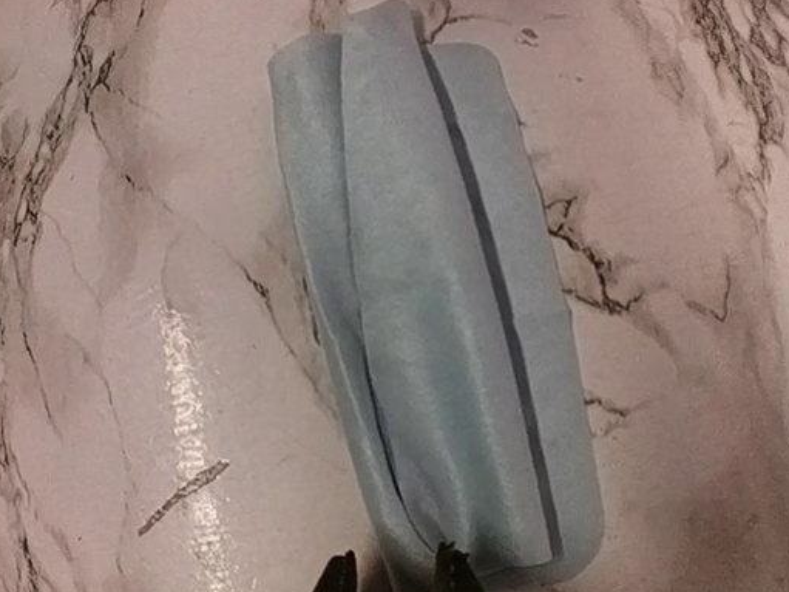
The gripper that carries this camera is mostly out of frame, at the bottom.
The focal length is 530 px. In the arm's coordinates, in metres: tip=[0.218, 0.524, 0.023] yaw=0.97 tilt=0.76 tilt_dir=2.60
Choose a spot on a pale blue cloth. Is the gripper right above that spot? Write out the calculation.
Pale blue cloth: at (442, 313)
Where the gripper would land: (398, 570)
Offset right in the image ~ 0.010 m
Offset up in the image ~ 0.053 m
Image right, in the arm's axes = (cos(yaw), sin(yaw)) = (cos(0.97), sin(0.97)) = (0.565, 0.825)
Image up, in the arm's axes = (-sin(yaw), cos(yaw)) = (-0.825, 0.565)
Move = offset right * image right + offset up * image up = 0.010 * (0.565, 0.825) + 0.053 * (-0.825, 0.565) = (-0.038, 0.038) m
Target = tip + move = (0.218, 0.524) + (-0.038, 0.038) = (0.180, 0.562) m
Length of the move = sqrt((-0.038)**2 + 0.038**2) = 0.054 m
Lined up (within 0.02 m)? 0.054 >= 0.02, so no
